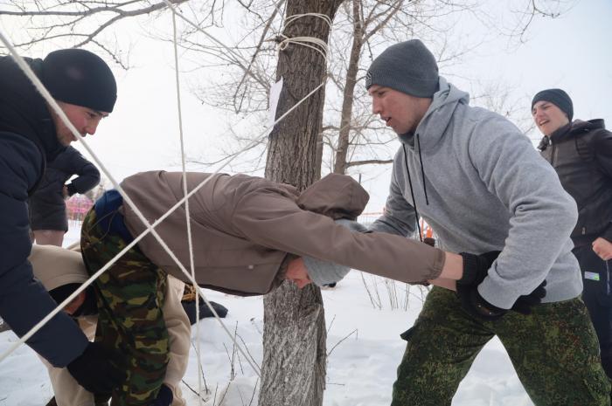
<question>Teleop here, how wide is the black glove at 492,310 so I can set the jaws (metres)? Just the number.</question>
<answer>0.114</answer>
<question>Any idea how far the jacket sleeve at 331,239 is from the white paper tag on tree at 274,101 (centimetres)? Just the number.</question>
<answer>92.9</answer>
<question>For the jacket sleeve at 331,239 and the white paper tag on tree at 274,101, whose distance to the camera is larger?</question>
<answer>white paper tag on tree</answer>
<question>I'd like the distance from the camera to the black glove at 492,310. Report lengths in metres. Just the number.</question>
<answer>1.323</answer>
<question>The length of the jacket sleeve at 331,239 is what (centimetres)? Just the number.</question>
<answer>59.0</answer>
